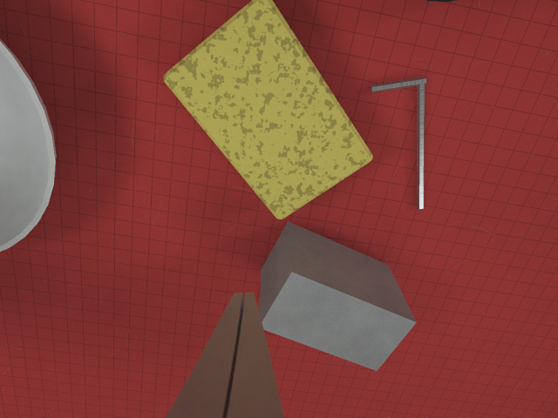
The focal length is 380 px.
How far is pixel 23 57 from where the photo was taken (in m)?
0.21

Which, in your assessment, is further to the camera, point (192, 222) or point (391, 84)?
point (192, 222)

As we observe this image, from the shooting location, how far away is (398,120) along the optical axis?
0.763ft

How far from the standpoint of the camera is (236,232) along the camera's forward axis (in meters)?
0.26

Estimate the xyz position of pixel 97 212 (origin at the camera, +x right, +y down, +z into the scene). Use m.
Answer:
(-0.121, 0.002, 0.256)

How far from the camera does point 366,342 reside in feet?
0.75

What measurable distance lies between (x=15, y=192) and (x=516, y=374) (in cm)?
40.3

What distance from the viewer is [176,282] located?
28.1 centimetres

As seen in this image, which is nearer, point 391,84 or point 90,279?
point 391,84

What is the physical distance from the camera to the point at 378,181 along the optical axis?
24.9 cm

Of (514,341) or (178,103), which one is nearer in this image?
(178,103)

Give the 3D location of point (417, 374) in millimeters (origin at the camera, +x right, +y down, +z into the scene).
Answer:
(117, 139, 323)

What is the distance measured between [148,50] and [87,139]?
6.7 centimetres

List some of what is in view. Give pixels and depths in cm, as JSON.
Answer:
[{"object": "block", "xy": [332, 299], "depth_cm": 21.4}, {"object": "hex key", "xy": [420, 124], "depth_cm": 23.0}, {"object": "sponge", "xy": [268, 109], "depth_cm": 19.9}]

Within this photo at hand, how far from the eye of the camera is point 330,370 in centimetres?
32.0

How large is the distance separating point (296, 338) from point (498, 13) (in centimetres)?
21.4

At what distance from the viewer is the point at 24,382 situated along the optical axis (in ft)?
1.05

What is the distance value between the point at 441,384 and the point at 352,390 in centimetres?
7.6
